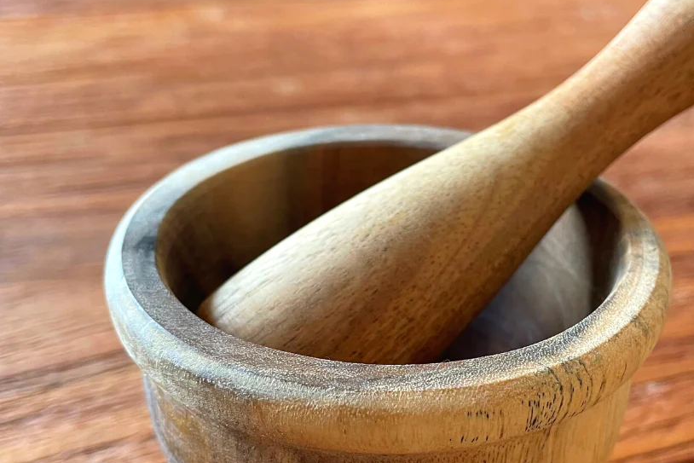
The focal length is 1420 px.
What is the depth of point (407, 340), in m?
0.28
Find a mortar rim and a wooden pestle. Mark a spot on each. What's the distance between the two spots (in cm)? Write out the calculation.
Mortar rim: pixel (378, 389), depth: about 23.2 cm
Wooden pestle: pixel (501, 182), depth: about 28.2 cm
Gap across the image: about 4.6 cm
Depth gap = 28.2 - 23.2 = 5.0 cm
Straight-line distance = sqrt(gap across the image^2 + depth gap^2) = sqrt(4.6^2 + 5.0^2) = 6.8 cm
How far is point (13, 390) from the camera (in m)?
0.34
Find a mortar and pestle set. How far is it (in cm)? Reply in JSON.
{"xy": [418, 333], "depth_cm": 28.0}
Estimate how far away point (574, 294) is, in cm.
29.6
